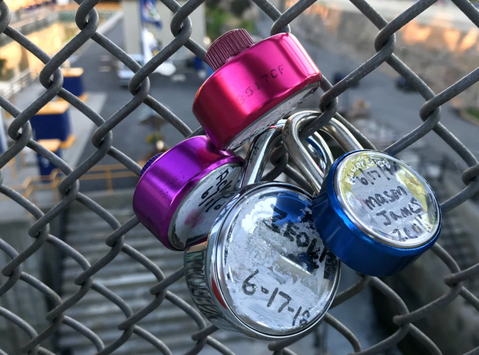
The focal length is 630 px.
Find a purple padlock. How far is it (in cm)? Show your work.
Pixel: (185, 190)
Endpoints: (149, 230), (220, 151)
Apparent size = √((220 − 149)² + (230 − 151)²) = 106 px
Actual size ≈ 4.1 cm
Distance from the camera = focal length × actual size / apparent size = 630 × 4.1 / 106 = 24.4 cm
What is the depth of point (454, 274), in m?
0.298
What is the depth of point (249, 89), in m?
0.215
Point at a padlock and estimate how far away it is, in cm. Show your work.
Pixel: (263, 259)
Endpoints: (259, 337), (271, 130)
Apparent size = √((271 − 259)² + (337 − 130)²) = 207 px
Actual size ≈ 7.4 cm
Distance from the camera = focal length × actual size / apparent size = 630 × 7.4 / 207 = 22.5 cm
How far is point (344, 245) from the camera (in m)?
0.215
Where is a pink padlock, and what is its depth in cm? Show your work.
Pixel: (252, 85)
Endpoints: (201, 124), (302, 46)
Apparent size = √((302 − 201)² + (124 − 46)²) = 128 px
Actual size ≈ 4.4 cm
Distance from the camera = focal length × actual size / apparent size = 630 × 4.4 / 128 = 21.7 cm
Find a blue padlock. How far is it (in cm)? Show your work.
Pixel: (367, 202)
Endpoints: (290, 118), (417, 256)
Apparent size = √((417 − 290)² + (256 − 118)²) = 188 px
Actual size ≈ 6.6 cm
Distance from the camera = focal length × actual size / apparent size = 630 × 6.6 / 188 = 22.1 cm
